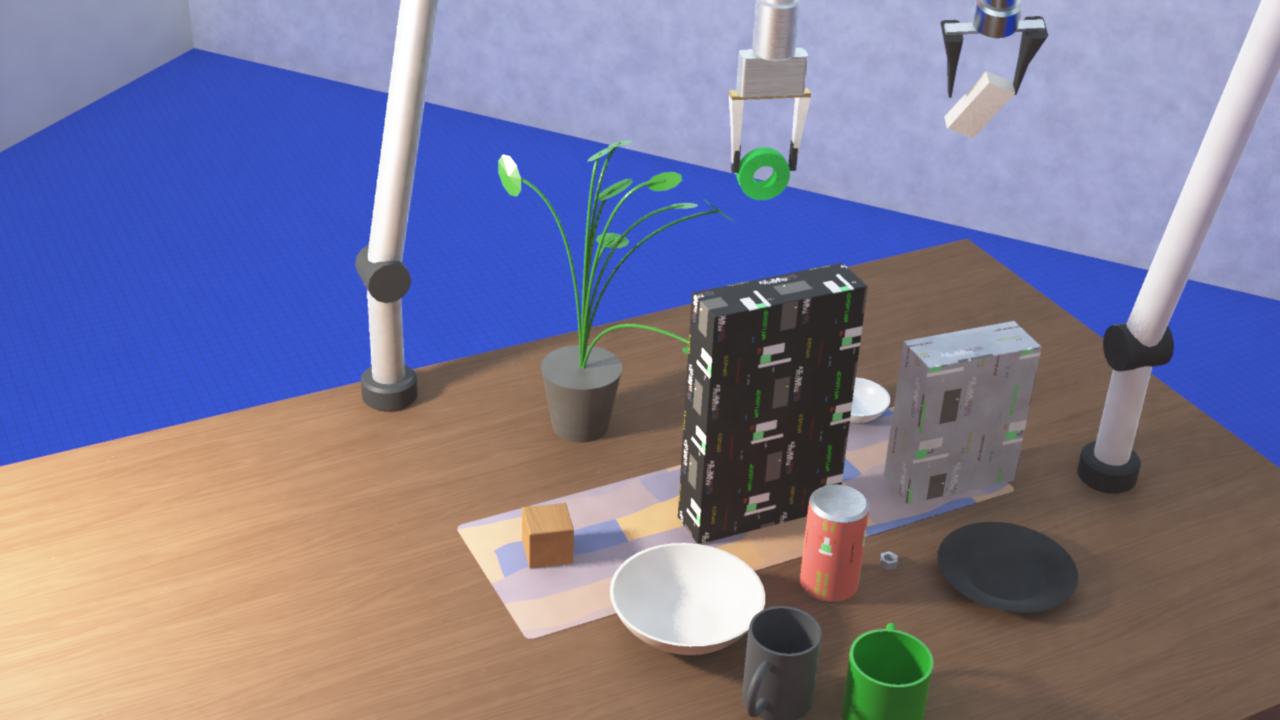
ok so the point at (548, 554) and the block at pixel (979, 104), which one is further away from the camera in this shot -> The block at pixel (979, 104)
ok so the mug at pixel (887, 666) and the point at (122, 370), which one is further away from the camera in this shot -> The point at (122, 370)
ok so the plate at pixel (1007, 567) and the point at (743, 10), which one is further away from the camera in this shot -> The point at (743, 10)
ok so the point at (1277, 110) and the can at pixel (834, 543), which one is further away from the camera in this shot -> The point at (1277, 110)
